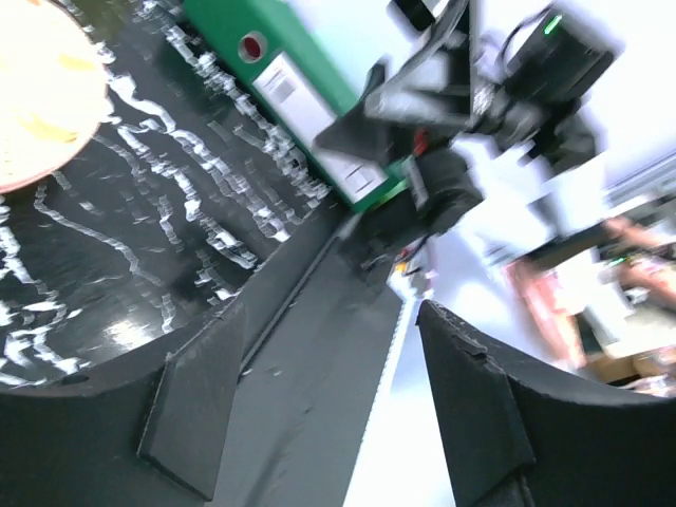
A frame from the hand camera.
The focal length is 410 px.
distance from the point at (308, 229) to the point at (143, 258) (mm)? Somewhere around 195 millimetres.
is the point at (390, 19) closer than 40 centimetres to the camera no
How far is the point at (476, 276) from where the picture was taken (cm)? Roughly 73.6 centimetres.
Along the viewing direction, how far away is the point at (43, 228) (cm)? About 24.8 centimetres.
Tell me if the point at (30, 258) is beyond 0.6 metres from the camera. no
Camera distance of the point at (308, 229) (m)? 0.448 metres, roughly.
